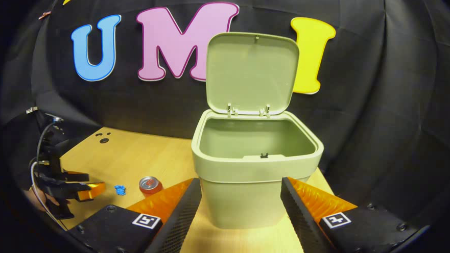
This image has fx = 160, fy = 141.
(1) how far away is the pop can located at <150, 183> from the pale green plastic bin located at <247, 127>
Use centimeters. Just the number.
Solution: 28.7
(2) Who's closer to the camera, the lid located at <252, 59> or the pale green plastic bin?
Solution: lid
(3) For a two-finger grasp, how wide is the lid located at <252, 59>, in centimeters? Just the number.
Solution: 18.2
